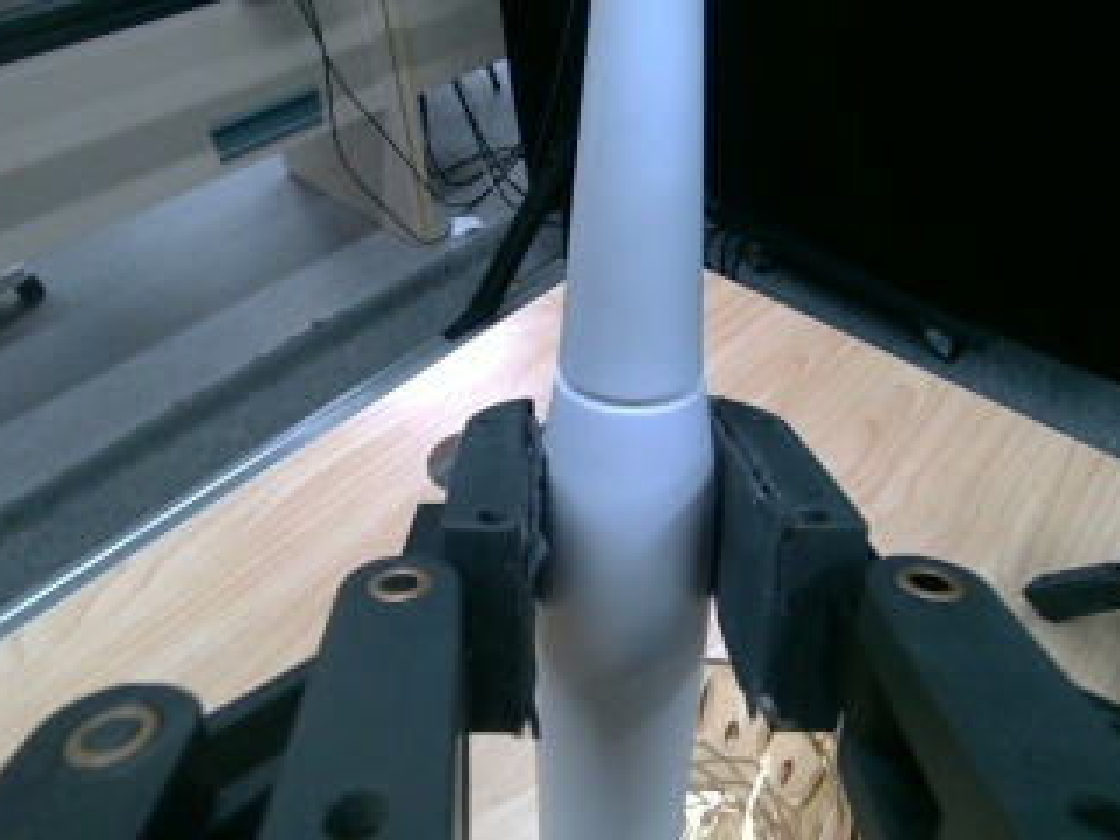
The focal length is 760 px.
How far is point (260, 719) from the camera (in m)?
0.07
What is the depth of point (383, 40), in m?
1.42
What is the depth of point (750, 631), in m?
0.08
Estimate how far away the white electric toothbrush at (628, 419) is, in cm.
9.1
